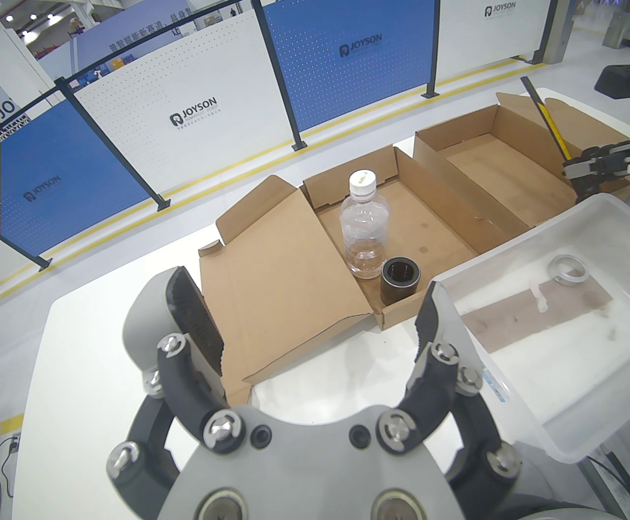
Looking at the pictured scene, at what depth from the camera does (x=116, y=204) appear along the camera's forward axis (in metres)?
2.18

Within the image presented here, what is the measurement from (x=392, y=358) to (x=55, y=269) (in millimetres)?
3234

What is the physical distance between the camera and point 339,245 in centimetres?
45.2

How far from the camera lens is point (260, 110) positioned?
2003 mm

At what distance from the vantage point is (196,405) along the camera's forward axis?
0.07 meters

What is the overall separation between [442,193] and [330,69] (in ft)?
7.21

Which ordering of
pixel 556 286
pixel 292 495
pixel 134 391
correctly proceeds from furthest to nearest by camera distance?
pixel 134 391 > pixel 556 286 > pixel 292 495

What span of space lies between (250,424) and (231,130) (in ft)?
8.09

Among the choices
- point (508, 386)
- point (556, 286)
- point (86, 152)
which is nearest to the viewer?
point (508, 386)

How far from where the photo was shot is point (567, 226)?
0.30 m

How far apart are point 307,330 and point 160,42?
226.6 centimetres

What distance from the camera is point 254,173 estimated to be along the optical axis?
2.19 m

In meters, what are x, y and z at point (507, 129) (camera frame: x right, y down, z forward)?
(0.436, -0.312, 0.487)

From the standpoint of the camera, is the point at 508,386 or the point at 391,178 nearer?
the point at 508,386

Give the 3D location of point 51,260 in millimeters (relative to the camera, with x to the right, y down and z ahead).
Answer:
(-2708, -107, 2285)

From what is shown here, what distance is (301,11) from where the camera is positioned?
1.59 metres

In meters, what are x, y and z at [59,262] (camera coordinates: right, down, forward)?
(-2.545, -0.083, 2.225)

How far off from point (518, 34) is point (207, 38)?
2921mm

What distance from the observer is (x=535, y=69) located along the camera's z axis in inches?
82.39

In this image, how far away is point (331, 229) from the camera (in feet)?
1.57

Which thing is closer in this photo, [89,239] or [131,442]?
[131,442]

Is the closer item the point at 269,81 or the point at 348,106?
the point at 269,81

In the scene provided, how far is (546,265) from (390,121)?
2308 millimetres
